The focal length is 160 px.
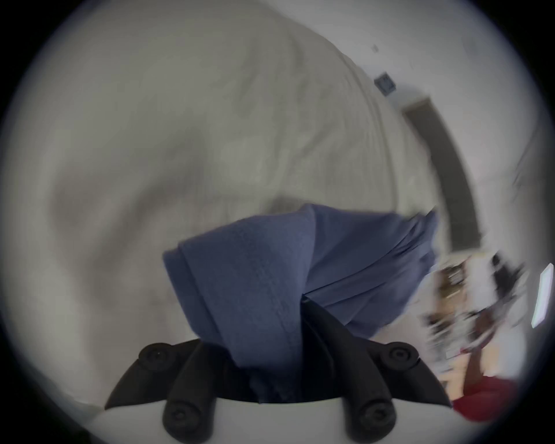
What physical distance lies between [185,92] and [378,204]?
0.280 meters

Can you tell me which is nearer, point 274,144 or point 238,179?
point 238,179

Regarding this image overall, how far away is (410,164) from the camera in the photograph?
1.417 ft

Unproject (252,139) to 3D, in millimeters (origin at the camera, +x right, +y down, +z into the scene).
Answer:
(-21, -69, 125)

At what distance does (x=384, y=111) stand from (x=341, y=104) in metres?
0.376

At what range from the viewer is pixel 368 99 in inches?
13.69

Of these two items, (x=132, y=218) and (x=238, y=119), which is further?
(x=238, y=119)

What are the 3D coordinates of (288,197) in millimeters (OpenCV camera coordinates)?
(8, -21, 135)

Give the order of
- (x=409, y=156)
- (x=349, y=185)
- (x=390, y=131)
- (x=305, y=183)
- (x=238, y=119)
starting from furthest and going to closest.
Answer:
(x=409, y=156)
(x=390, y=131)
(x=349, y=185)
(x=305, y=183)
(x=238, y=119)

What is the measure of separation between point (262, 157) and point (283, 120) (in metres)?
0.057

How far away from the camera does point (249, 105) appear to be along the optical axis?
12.8 cm

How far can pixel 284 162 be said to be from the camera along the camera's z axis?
0.139 meters

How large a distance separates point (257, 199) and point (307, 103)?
15.5cm

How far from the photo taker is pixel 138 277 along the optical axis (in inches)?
3.01

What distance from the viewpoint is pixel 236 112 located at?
120 millimetres

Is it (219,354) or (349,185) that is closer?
(219,354)

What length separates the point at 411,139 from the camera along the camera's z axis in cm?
62.4

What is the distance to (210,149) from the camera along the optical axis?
0.348ft

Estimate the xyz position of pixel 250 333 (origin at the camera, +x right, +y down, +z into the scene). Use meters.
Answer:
(-0.012, 0.048, 0.061)

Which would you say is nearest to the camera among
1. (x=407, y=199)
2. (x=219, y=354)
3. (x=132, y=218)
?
(x=219, y=354)

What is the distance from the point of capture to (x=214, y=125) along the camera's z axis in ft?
0.361

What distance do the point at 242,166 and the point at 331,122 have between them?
159mm

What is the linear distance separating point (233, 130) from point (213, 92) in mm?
49
